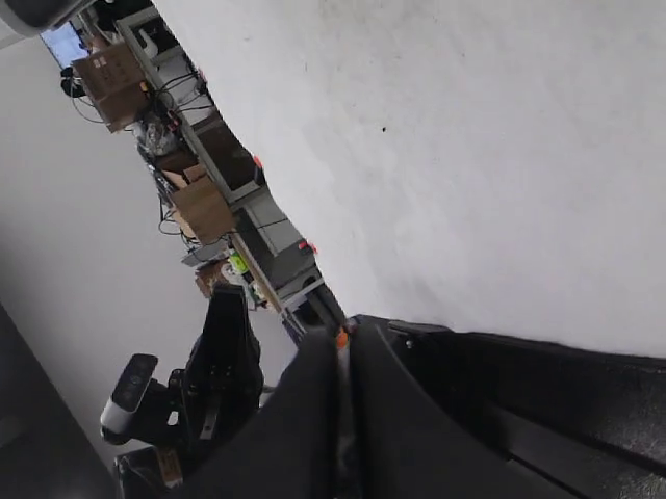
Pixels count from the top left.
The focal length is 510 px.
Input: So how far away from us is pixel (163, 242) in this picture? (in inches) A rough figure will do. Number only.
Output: 139
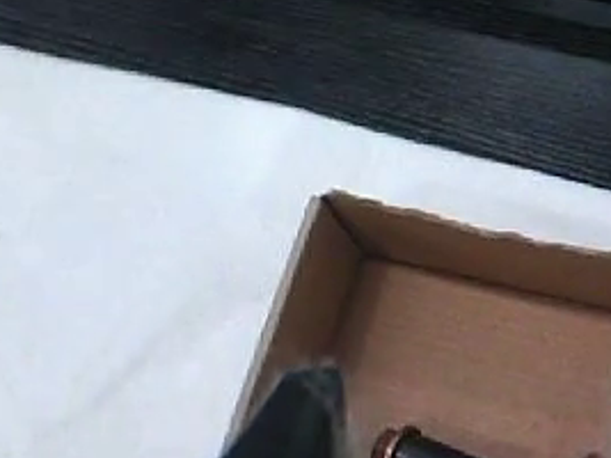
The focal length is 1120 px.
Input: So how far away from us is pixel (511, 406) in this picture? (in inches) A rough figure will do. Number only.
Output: 15
